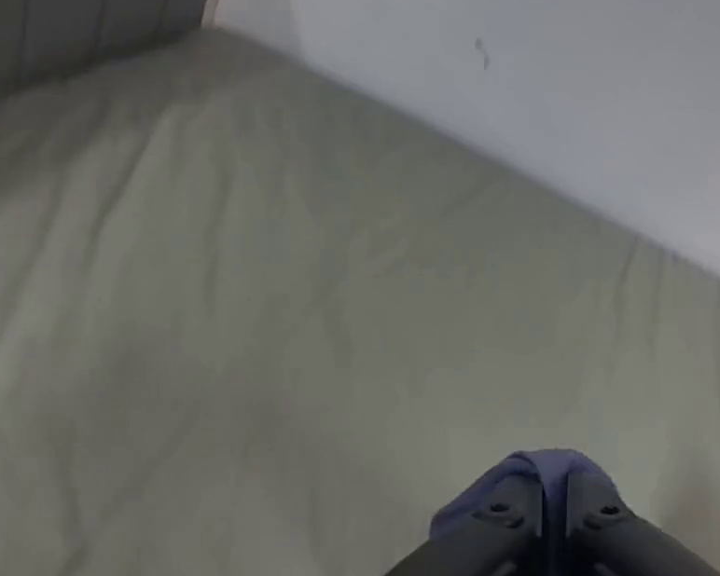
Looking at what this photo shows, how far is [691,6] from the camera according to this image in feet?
2.298

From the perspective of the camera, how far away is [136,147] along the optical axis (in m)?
0.655

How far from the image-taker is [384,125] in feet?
3.027

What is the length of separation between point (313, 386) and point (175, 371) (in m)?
0.123

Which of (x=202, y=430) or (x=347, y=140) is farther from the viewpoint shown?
(x=347, y=140)

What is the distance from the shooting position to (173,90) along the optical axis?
2.595ft

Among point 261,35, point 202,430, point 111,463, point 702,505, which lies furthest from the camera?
point 261,35

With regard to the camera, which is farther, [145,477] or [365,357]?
[365,357]

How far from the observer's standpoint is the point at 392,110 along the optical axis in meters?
0.988

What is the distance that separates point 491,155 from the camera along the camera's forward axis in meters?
1.012

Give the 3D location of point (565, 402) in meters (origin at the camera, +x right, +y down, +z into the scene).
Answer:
(0.219, 0.129, 0.543)

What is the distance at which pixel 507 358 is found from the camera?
572 mm

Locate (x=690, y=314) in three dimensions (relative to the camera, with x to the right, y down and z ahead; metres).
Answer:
(0.546, 0.053, 0.766)

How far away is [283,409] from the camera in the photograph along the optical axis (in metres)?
0.454

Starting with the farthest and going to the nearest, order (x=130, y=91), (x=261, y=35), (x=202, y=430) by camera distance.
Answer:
1. (x=261, y=35)
2. (x=130, y=91)
3. (x=202, y=430)

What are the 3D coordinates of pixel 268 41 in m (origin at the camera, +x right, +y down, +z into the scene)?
(-0.224, -0.505, 1.061)

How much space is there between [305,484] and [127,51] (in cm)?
80.5

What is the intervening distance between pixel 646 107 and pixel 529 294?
48.1 cm

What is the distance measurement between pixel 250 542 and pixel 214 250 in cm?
30.8

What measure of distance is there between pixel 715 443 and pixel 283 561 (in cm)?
53.1

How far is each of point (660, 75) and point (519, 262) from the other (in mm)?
466

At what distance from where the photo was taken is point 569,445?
0.498 m

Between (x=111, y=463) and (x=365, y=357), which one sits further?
(x=365, y=357)
